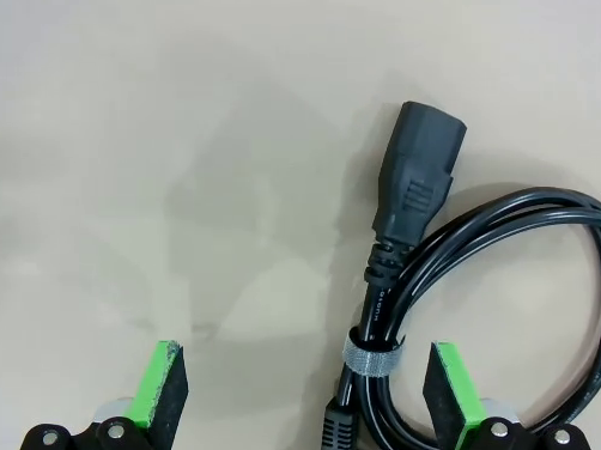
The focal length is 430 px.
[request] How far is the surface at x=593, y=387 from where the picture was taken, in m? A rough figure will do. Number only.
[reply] 0.18
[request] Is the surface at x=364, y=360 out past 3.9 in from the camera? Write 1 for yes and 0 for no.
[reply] 1
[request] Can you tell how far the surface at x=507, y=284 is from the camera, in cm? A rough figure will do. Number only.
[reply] 17
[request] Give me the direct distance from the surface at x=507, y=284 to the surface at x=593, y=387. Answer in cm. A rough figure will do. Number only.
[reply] 9
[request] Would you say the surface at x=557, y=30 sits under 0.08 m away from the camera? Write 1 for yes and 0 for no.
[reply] 0
